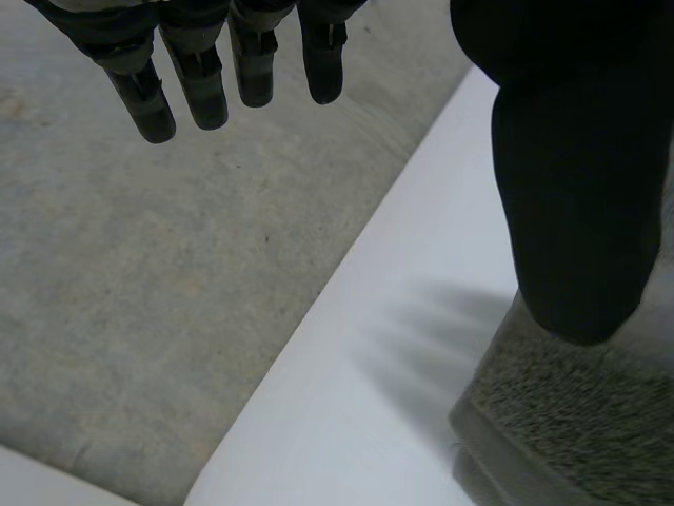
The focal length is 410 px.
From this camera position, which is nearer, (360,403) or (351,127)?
(360,403)

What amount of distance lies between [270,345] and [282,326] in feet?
0.098

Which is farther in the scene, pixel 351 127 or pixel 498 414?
pixel 351 127

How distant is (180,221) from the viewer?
0.504m

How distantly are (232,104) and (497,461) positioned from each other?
1.568ft

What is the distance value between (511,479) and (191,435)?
464mm

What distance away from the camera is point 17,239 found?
456mm

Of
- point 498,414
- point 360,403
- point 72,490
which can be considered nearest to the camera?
point 498,414

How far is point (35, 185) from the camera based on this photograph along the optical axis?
1.498 ft

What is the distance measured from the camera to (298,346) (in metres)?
0.503

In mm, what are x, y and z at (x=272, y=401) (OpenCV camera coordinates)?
(-74, 163, 465)

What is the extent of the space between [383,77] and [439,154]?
158 mm

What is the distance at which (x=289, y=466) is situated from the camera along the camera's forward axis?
34.1 centimetres

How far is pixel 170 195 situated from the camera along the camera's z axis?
0.498m

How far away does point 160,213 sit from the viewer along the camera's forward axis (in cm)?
49.7

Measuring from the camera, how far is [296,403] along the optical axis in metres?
0.406

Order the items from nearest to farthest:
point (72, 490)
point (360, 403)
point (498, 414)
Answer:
point (498, 414) → point (360, 403) → point (72, 490)

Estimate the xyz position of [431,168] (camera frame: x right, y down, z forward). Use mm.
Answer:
(109, -104, 485)

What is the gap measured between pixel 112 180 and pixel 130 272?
0.358 feet

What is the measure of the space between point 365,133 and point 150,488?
0.539m

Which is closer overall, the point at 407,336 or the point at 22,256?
the point at 407,336

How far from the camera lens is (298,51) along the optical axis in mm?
530

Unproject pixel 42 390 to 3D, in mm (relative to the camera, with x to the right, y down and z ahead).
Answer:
(-342, 155, 474)
